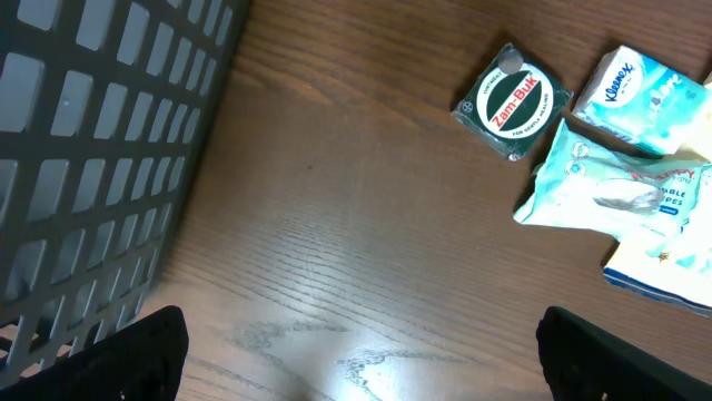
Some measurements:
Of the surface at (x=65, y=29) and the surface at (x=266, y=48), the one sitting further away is the surface at (x=266, y=48).
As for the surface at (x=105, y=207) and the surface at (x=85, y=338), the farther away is the surface at (x=85, y=338).
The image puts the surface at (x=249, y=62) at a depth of 11.8 inches.
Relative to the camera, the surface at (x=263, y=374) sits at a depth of 12.7 inches.
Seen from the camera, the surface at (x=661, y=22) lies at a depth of 10.9 inches.
